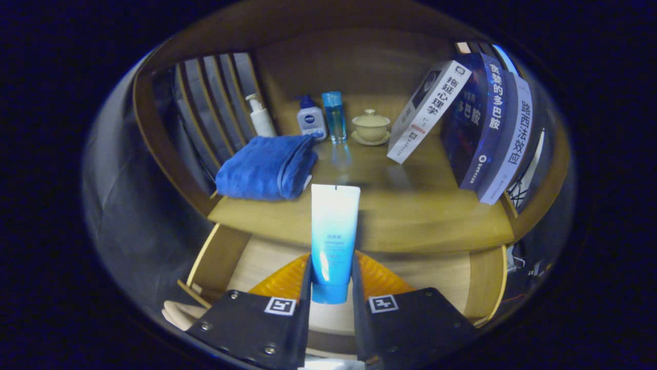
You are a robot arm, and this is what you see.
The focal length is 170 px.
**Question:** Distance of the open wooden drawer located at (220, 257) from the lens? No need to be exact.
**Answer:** Approximately 26cm

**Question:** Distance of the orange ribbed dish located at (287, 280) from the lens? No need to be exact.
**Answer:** Approximately 9cm

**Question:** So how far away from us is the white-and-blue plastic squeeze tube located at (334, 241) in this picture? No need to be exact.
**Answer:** Approximately 12cm

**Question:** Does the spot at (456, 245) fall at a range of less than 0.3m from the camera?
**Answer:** Yes

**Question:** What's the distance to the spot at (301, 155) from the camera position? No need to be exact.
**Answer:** Approximately 26cm

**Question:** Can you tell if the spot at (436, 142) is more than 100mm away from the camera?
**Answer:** Yes

